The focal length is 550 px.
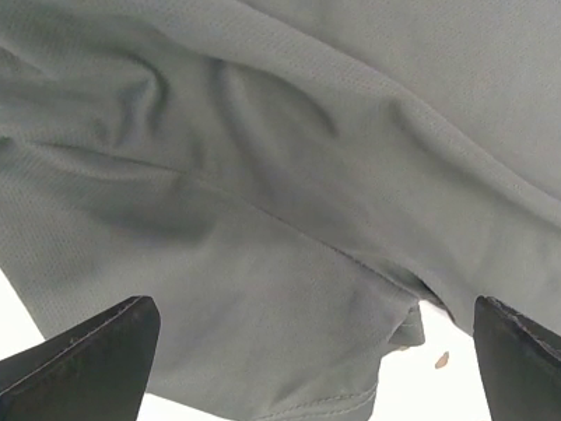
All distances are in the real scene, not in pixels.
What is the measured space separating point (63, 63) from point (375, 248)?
12.8 cm

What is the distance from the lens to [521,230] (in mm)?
228

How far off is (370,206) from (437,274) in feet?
0.152

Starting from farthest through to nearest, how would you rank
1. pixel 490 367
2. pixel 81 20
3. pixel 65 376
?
1. pixel 81 20
2. pixel 490 367
3. pixel 65 376

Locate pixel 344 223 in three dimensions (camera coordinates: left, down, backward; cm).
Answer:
(-2.5, 0.5, -21.2)

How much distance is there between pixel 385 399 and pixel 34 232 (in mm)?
162

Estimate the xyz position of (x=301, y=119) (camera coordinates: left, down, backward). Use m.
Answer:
(-0.008, -0.032, -0.195)

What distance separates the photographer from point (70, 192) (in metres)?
0.190

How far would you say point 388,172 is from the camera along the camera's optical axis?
208mm

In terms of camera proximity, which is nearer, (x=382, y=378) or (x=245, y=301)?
(x=245, y=301)

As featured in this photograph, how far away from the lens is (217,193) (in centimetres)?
19.9

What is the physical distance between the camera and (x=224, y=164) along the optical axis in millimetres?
195

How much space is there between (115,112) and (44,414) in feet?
0.364

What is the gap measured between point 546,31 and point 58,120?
0.178 metres

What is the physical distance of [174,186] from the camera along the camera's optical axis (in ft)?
0.641

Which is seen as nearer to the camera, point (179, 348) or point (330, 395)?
point (179, 348)

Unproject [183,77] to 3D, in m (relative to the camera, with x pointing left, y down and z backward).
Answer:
(0.031, -0.043, -0.184)

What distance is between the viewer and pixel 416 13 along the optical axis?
0.620 ft

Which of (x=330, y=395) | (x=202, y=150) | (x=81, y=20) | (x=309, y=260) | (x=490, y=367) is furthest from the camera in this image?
(x=330, y=395)

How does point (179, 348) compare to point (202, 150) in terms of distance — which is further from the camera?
point (179, 348)

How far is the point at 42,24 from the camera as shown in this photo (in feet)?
0.561

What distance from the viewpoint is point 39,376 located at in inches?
3.73

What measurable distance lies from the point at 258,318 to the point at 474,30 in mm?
138
